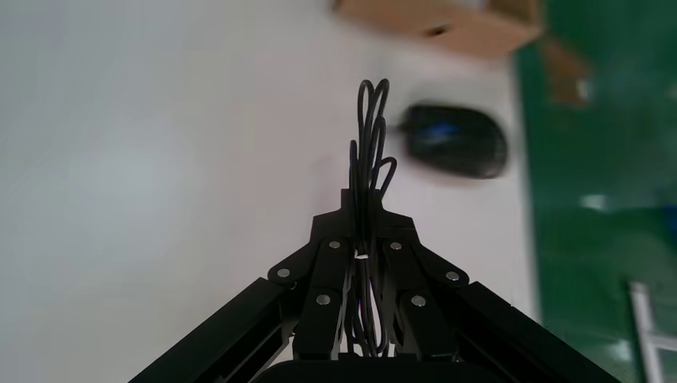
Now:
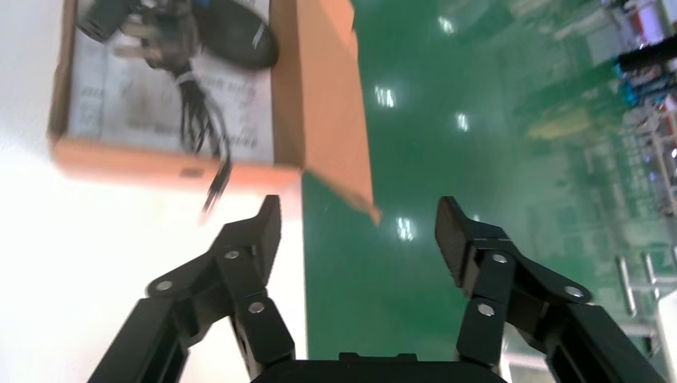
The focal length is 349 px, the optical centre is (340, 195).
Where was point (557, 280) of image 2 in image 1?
on the gripper
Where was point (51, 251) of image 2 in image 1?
[332, 82]
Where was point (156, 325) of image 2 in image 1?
on the gripper
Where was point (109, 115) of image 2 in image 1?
out of view
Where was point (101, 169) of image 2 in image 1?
[365, 16]
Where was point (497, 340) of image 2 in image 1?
on the gripper
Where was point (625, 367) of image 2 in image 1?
on the gripper
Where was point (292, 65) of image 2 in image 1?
out of view
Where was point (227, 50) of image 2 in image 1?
out of view
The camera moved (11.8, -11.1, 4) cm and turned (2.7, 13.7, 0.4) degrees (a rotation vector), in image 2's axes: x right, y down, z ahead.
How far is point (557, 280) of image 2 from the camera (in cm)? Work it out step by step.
Match in image 1: it moves with the camera, so can't triangulate
Depth by eye ≈ 10.4 cm
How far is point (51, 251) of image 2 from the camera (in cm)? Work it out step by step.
Match in image 1: (332, 82)
Lens distortion: small
With the camera's turn undone = (332, 82) rotated by (-2.7, -13.7, -0.4) degrees = (246, 97)
Parallax in x = 246 − 51 = 195 px
Pixels from centre = 246 − 340 = -94 px
Depth = (focal length × move right − pixels from centre × move ahead) ÷ parallax = (349 × 11.8 − (-94) × 4) ÷ 195 = (4118.2 − (-376)) ÷ 195 = 4494.2 ÷ 195 = 23.0 cm
